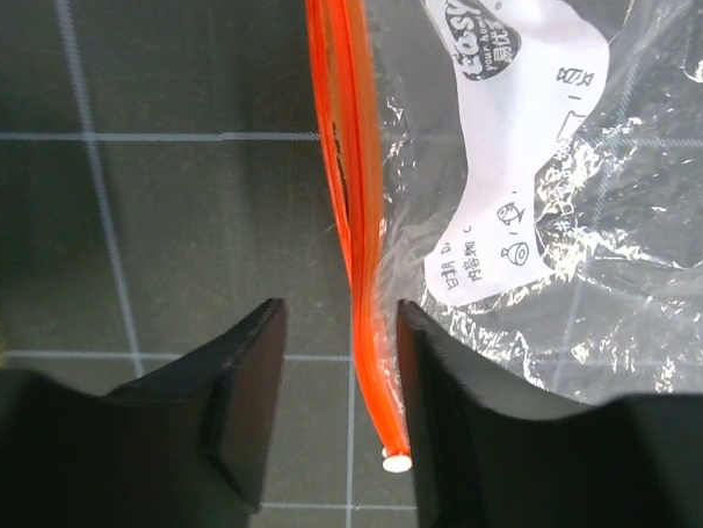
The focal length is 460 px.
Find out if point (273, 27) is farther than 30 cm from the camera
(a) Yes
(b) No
b
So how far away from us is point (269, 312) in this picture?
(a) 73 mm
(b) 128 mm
b
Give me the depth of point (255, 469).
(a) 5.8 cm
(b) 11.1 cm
b
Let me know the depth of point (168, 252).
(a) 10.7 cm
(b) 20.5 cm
b
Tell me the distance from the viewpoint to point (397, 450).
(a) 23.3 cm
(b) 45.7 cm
a
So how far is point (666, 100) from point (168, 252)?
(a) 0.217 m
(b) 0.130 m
a
